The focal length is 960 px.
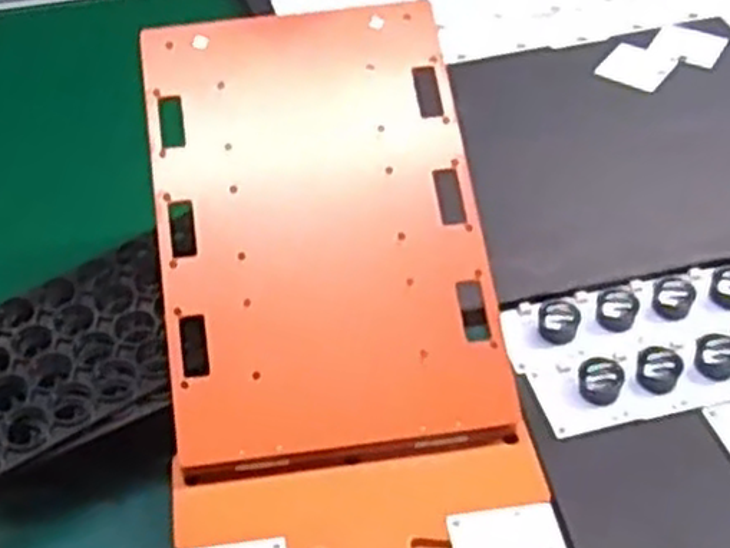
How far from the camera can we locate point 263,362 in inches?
17.97

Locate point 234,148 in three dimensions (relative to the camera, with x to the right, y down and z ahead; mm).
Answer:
(-67, -65, 487)

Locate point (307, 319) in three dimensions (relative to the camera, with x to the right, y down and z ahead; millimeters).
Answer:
(-28, 22, 466)

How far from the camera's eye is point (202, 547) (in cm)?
42.8

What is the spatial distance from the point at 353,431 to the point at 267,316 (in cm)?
6.8

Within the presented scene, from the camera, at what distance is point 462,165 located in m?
0.49

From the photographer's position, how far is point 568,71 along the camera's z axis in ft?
2.32

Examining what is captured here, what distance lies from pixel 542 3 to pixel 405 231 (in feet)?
1.22

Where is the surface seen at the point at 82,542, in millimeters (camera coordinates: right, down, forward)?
(-141, 134, 474)

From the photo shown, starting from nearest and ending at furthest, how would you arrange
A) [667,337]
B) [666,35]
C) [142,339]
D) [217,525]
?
1. [217,525]
2. [142,339]
3. [667,337]
4. [666,35]

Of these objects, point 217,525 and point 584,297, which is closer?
point 217,525

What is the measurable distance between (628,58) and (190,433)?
45.1 cm

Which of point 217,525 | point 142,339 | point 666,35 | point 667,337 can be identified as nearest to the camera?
point 217,525

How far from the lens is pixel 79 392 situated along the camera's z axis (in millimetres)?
460

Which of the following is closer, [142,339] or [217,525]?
[217,525]

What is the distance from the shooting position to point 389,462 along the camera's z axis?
0.46 m

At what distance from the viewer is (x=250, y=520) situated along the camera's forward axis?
0.44m

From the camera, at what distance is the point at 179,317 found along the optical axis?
458mm

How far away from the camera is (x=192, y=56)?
1.647 feet

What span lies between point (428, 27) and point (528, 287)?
166 millimetres

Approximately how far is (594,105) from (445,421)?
0.32m

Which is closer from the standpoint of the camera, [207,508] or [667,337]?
[207,508]

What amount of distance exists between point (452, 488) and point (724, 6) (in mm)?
506
